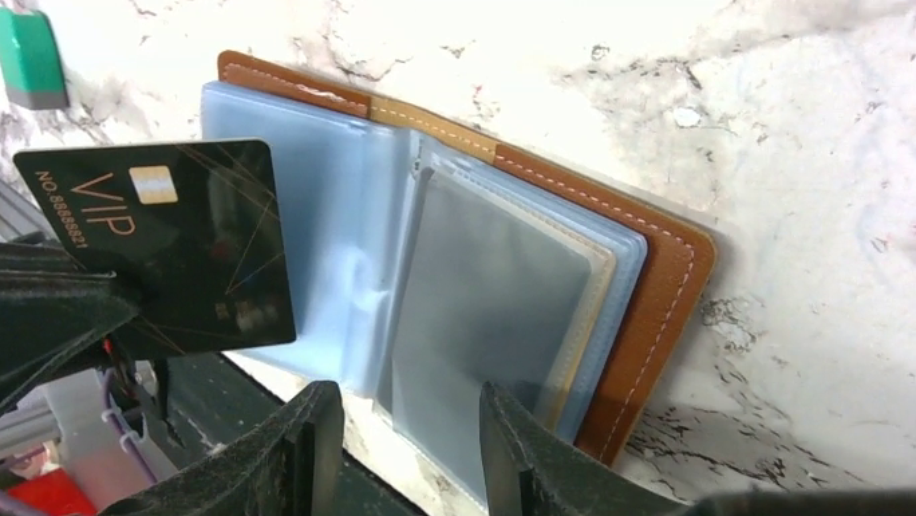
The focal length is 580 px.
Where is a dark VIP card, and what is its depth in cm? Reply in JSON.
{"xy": [164, 216], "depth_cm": 14.5}
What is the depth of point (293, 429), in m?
0.106
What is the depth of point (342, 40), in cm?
17.2
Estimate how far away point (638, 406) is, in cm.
13.2
